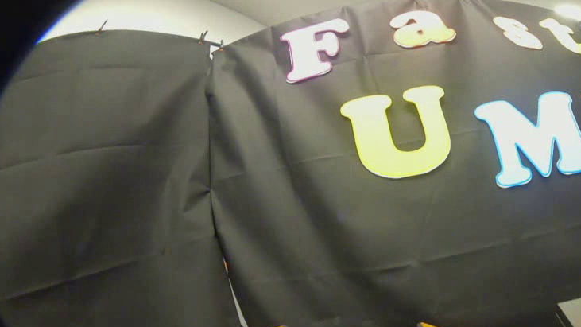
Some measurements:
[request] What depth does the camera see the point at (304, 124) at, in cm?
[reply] 81.9 cm
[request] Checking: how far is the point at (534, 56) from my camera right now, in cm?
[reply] 53.2 cm
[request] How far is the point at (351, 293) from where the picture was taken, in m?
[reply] 0.632 m
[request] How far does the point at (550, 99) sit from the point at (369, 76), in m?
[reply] 0.606 m
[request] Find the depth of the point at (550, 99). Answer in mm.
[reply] 484 mm
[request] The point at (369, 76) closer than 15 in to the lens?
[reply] no
